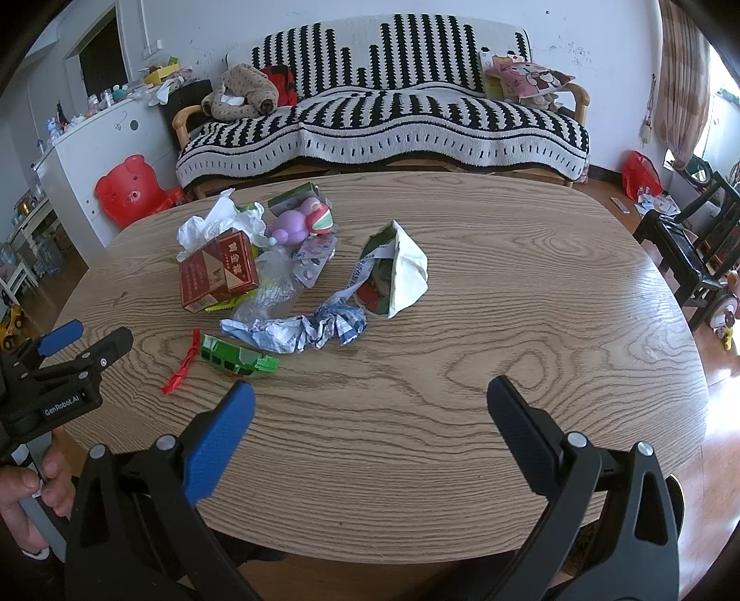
Answer this for the image: point (512,377) closer to the camera than point (242,522)? Answer yes or no.
no
From the viewpoint of this shot, is point (281,383) under 380 mm away? Answer yes or no.
yes
Of the two, point (300,375) and point (517,249), which is closest to the camera?
point (300,375)
How far away does point (157,407) sit from the point where this was shot? Give it in mm. Number only.
220
For this image, determine the depth of point (333,453). Give it in mm. Number only.
193
What's the spatial distance between point (157,407) and point (300,375)? Give it in mm. Number only.
169
what is distance between point (333,453) and point (517,249)
Give it in mm. Number only.
307
